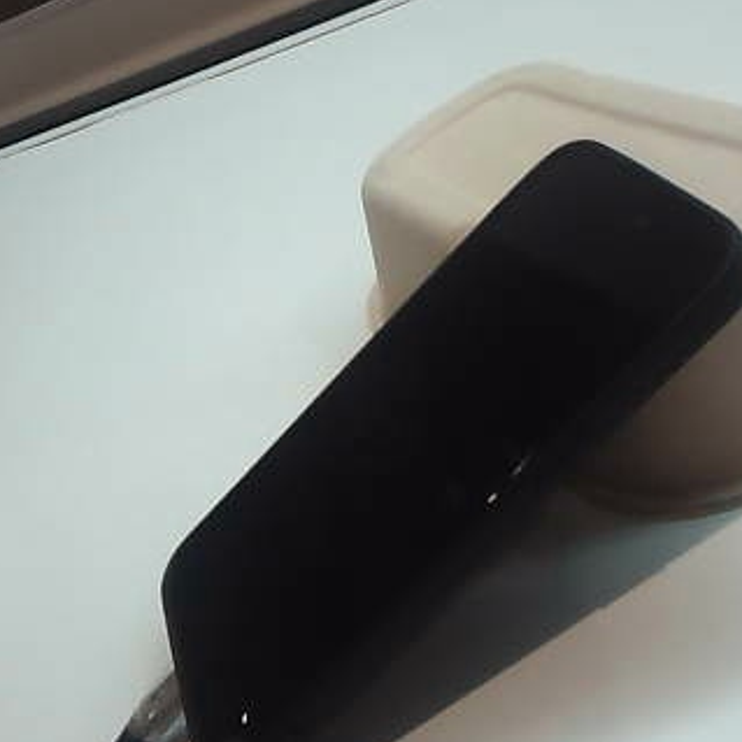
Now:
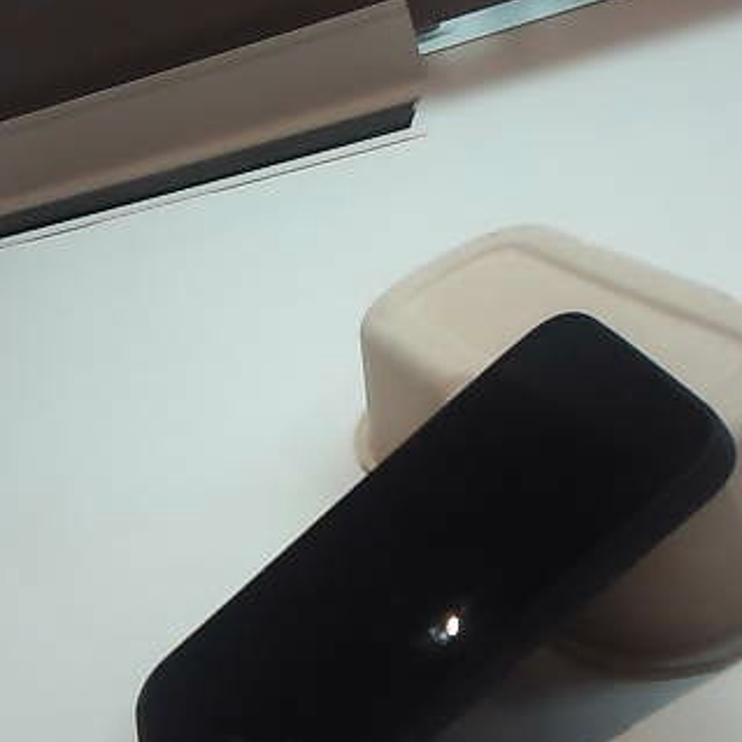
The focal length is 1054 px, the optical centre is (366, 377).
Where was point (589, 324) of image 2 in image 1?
[598, 150]
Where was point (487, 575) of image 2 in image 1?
[504, 423]
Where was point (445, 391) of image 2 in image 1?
[449, 241]
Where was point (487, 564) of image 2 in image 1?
[499, 409]
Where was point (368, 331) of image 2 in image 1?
[369, 191]
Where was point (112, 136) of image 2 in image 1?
[105, 31]
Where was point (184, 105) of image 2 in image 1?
out of view
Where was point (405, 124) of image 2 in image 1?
out of view
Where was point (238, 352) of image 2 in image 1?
[245, 235]
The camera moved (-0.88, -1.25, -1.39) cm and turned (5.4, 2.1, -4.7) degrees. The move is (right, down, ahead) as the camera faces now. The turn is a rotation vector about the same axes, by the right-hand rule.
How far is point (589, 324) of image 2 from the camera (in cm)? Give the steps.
In image 1: (598, 150)
Lens distortion: small
Corrected for the turn = (598, 150) rotated by (-5.4, -2.1, 4.7) degrees = (568, 271)
Disparity in y = 271 - 324 = -53 px
Pixels from centre = 271 - 377 = -106 px
Depth = (focal length * move down - pixels from centre * move ahead) / disparity = (1054 * (-1.25) - (-106) * (-1.39)) / (-53) = (-1317.5 - 147.34) / (-53) = -1464.84 / (-53) = 27.6 cm
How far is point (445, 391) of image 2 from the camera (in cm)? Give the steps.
In image 1: (449, 241)
Lens distortion: small
Corrected for the turn = (449, 241) rotated by (-5.4, -2.1, 4.7) degrees = (416, 347)
Disparity in y = 347 - 391 = -44 px
Pixels from centre = 347 - 377 = -30 px
Depth = (focal length * move down - pixels from centre * move ahead) / disparity = (1054 * (-1.25) - (-30) * (-1.39)) / (-44) = (-1317.5 - 41.7) / (-44) = -1359.2 / (-44) = 30.9 cm
